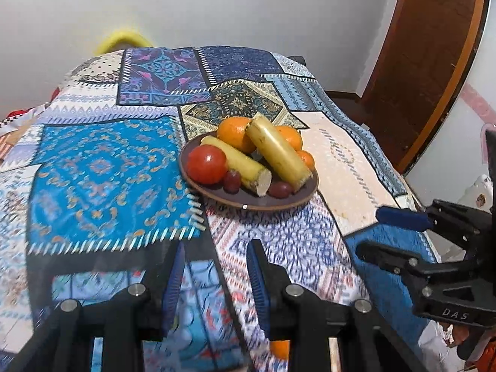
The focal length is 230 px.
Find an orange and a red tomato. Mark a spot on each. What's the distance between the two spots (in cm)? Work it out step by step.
Orange: at (231, 129), depth ≈ 32.2 cm
Red tomato: at (207, 161), depth ≈ 26.1 cm
Difference across the image ≈ 6.3 cm
Depth difference = 32.2 - 26.1 = 6.1 cm
Total distance = √(difference across the image² + depth difference²) = √(6.3² + 6.1²) = 8.8 cm
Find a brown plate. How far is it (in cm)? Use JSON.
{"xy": [246, 200], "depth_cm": 27.1}
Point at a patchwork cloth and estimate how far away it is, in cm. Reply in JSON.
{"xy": [85, 207], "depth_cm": 24.8}
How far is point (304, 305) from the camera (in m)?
0.07
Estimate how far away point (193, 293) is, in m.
0.21
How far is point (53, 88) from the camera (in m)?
1.02
